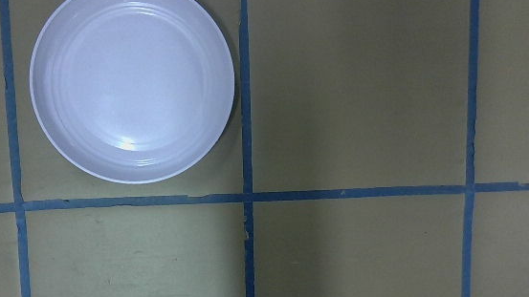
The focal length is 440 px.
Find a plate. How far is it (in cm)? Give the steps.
Pixel: (132, 83)
Edge pixels: (30, 80), (233, 80)
Span in the image = 233 - 30 = 203 px
Real span ≈ 20.0 cm
Depth = focal length × real span / span in the image = 440 × 20.0 / 203 = 43.3 cm
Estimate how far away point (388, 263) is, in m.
0.487
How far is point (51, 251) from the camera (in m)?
0.475
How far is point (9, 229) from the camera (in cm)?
47.2
